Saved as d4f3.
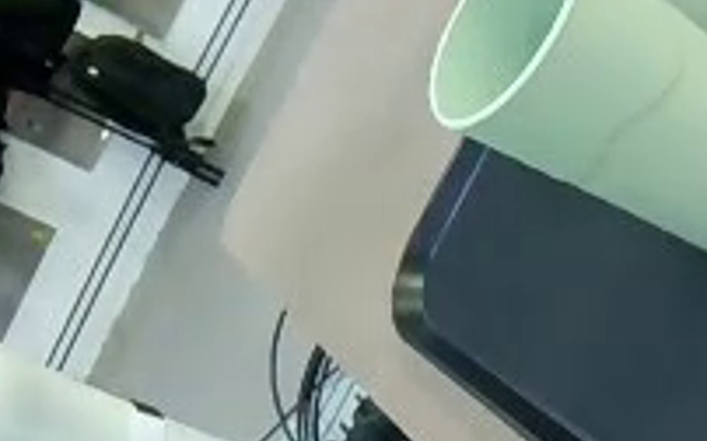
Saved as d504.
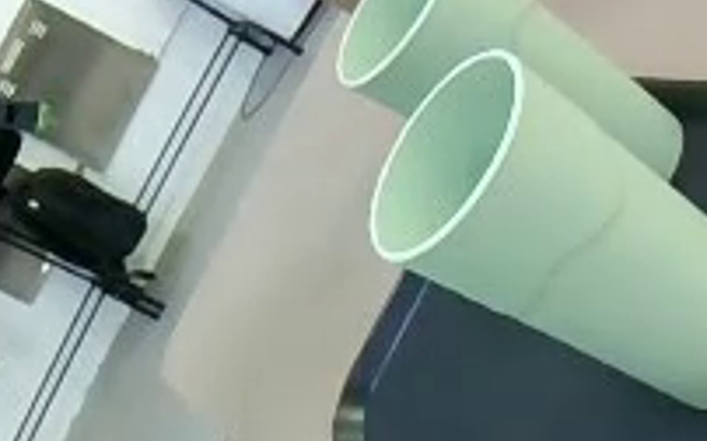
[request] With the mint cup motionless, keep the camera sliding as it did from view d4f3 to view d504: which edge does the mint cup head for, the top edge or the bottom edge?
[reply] the bottom edge
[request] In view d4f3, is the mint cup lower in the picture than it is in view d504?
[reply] no
